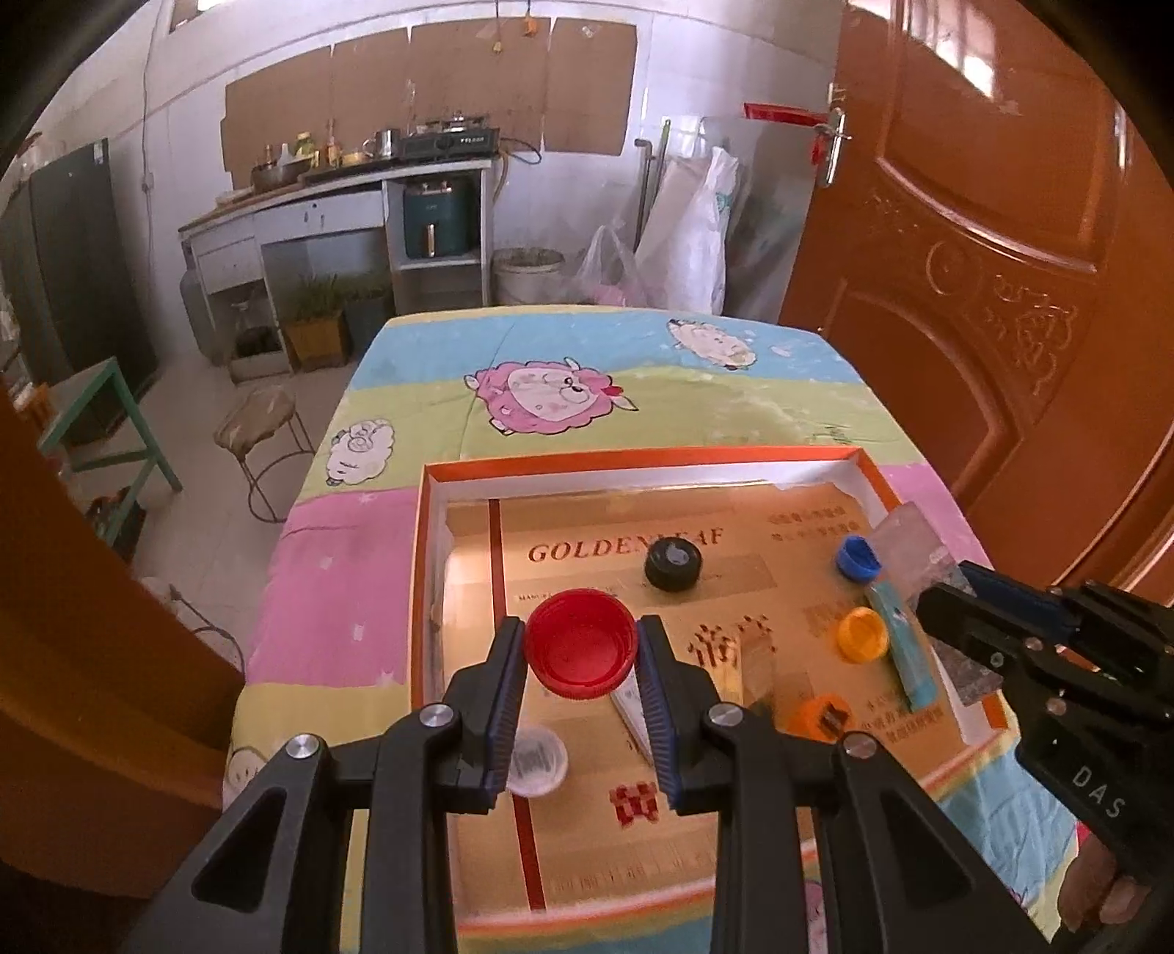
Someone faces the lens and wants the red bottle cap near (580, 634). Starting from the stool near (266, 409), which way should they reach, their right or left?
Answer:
Left.
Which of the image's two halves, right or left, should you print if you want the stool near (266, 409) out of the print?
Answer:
Right.
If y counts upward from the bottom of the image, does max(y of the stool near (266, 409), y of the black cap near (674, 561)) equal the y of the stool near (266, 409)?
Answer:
Yes.
